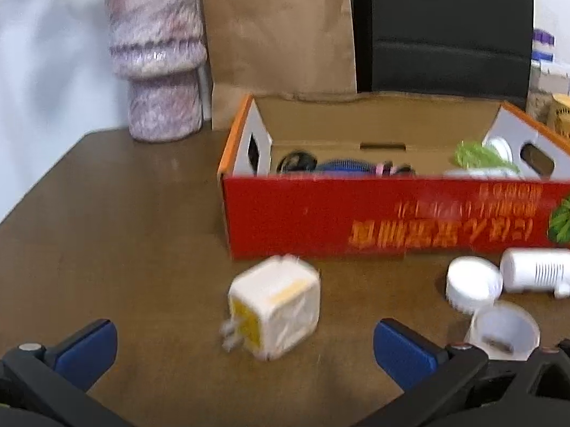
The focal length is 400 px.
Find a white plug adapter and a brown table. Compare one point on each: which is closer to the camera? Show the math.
White plug adapter: pixel (276, 314), depth ≈ 20.3 cm
Brown table: pixel (119, 207), depth ≈ 38.8 cm
Depths: 20.3 < 38.8
Answer: white plug adapter
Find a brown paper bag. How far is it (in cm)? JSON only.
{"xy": [276, 25], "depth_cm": 49.8}
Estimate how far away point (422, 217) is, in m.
0.267
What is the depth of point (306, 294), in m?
0.216
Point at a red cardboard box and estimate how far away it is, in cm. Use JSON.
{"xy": [410, 219], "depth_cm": 26.8}
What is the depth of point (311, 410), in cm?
19.0
